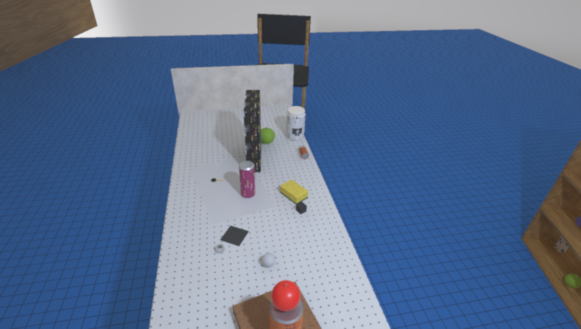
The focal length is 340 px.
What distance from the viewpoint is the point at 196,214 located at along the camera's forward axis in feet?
3.809

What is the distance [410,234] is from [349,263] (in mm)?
1073

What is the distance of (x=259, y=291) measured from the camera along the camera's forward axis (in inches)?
36.40

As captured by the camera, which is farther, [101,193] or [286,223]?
[101,193]

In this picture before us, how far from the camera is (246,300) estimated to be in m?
0.871

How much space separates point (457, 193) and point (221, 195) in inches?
66.95

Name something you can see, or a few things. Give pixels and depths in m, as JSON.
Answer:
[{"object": "can", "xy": [246, 179], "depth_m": 1.178}, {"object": "jar", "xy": [295, 123], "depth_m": 1.511}, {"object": "sponge", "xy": [294, 191], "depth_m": 1.219}, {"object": "tile", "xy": [234, 236], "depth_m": 1.082}]

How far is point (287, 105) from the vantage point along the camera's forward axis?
1877mm

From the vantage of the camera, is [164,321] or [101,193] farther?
[101,193]

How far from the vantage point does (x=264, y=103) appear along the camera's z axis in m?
1.847

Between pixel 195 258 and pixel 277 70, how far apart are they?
1090mm

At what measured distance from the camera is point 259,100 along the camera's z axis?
1.285 meters

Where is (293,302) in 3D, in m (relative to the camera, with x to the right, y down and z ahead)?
(0.006, 0.286, 0.704)

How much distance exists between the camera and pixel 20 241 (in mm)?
1825

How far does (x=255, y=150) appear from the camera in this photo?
1302 millimetres

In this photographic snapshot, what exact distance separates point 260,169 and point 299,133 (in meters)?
0.295

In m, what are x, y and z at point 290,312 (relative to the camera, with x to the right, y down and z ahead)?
(-0.001, 0.316, 0.730)

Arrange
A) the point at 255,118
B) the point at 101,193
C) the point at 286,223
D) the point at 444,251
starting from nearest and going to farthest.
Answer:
the point at 286,223
the point at 255,118
the point at 444,251
the point at 101,193
